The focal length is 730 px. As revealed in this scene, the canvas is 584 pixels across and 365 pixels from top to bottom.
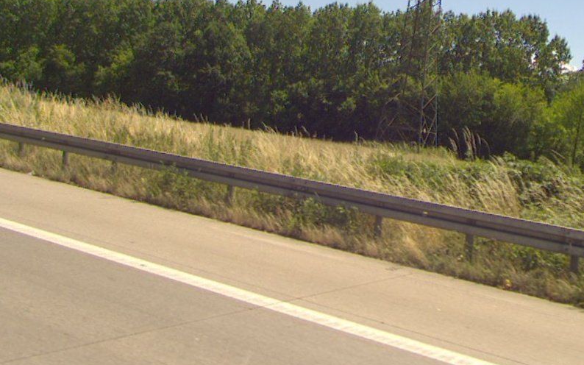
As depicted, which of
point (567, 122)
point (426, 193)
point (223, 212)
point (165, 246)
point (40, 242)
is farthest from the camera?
point (567, 122)

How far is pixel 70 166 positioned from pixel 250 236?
532cm

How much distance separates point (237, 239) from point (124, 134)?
594cm

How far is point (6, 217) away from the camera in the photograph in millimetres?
8701

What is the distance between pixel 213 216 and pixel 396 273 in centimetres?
356

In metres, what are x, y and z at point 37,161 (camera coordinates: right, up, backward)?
(-4.63, 0.39, -13.68)

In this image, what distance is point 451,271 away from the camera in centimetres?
870

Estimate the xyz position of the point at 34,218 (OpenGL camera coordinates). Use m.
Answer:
(-2.98, -0.40, -8.77)

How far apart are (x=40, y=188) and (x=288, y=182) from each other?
3860 mm

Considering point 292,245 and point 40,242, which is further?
point 292,245

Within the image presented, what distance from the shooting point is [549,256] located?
29.3ft

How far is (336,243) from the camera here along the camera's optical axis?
9.66 metres

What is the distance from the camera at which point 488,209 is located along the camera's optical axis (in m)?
10.1

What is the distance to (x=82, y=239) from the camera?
800cm

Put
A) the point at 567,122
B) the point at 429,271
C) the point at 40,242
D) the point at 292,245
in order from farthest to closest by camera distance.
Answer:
the point at 567,122
the point at 292,245
the point at 429,271
the point at 40,242

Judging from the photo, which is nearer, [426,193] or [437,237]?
[437,237]

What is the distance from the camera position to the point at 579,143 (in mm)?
77744

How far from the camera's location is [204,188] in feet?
37.8

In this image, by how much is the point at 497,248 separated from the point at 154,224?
4384 millimetres

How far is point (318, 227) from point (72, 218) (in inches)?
124

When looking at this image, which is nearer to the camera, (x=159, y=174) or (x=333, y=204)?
(x=333, y=204)

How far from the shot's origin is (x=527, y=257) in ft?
28.1

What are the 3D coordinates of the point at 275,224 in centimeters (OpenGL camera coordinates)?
(-22, -57, -1036)
